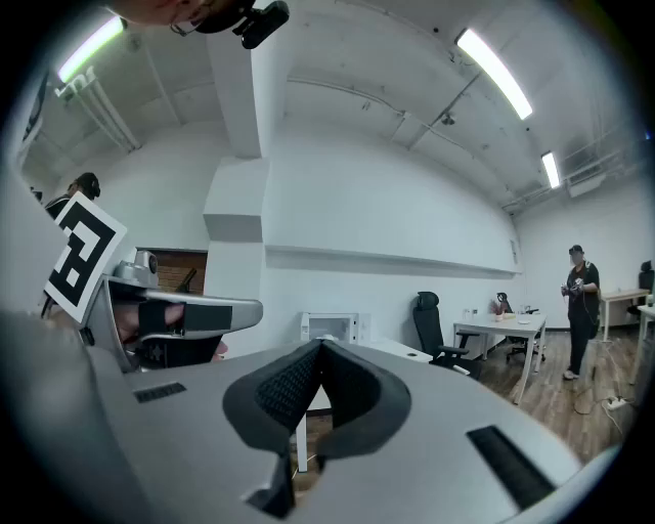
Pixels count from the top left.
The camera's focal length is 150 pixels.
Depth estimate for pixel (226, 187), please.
About 2.9 feet
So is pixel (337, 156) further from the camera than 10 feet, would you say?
No
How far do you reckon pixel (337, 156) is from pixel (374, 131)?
About 2.5 feet
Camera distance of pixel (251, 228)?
About 3.1 feet
